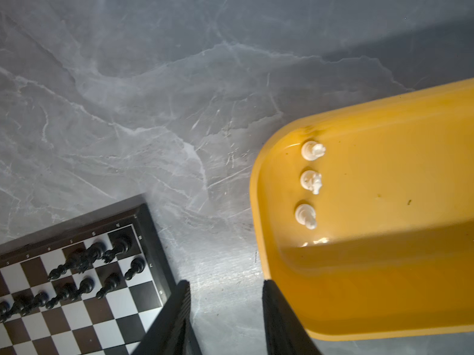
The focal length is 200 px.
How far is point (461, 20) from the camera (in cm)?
17.8
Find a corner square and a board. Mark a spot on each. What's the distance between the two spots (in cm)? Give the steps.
Corner square: pixel (131, 327), depth ~ 24.0 cm
Board: pixel (90, 328), depth ~ 24.7 cm
Difference in the image plane ~ 5.3 cm
Depth difference = 24.7 - 24.0 = 0.7 cm
Distance = sqrt(difference in the image plane**2 + depth difference**2) = sqrt(5.3**2 + 0.7**2) = 5.3 cm
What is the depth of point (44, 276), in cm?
24.6
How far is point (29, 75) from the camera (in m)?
0.233
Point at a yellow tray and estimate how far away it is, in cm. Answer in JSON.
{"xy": [406, 263], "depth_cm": 20.5}
